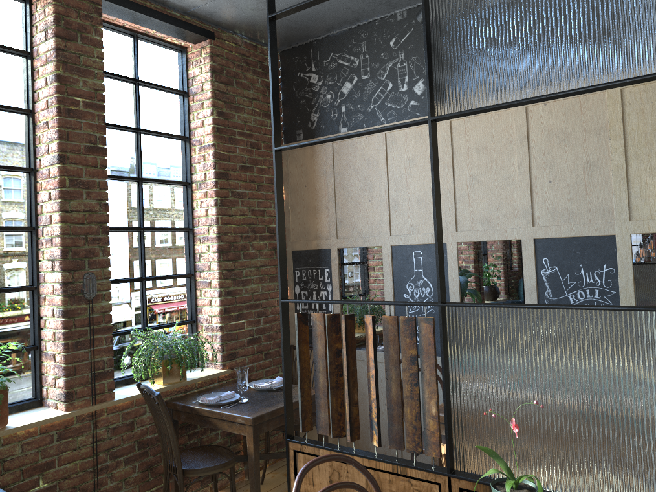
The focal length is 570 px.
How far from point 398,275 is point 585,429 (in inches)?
91.5

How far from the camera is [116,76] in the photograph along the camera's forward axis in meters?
3.66

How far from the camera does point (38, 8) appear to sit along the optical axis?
3123mm

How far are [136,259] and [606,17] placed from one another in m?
3.02

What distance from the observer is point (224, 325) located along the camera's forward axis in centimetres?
406

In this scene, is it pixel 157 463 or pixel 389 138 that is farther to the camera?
pixel 389 138

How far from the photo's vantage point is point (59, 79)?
3.04 metres

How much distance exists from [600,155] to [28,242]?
332 cm

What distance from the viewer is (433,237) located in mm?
3971

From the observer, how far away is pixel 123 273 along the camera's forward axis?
12.1ft

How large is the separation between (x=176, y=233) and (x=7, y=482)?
1.91 m

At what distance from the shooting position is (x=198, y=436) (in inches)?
150

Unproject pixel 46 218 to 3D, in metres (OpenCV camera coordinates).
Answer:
(-1.59, -0.15, 3.10)

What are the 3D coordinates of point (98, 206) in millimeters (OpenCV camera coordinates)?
(-1340, -232, 3223)

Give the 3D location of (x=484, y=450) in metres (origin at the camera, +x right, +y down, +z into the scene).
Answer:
(0.48, 0.63, 1.83)

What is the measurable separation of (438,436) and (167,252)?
2532 millimetres

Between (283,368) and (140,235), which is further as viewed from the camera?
(140,235)

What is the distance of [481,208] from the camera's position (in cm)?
379

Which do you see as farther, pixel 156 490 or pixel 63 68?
pixel 156 490

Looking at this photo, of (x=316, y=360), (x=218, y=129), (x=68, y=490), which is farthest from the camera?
(x=218, y=129)

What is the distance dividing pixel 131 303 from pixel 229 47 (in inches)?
79.5

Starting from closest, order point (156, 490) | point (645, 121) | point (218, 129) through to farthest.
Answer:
1. point (645, 121)
2. point (156, 490)
3. point (218, 129)

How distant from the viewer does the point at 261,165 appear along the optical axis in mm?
4455
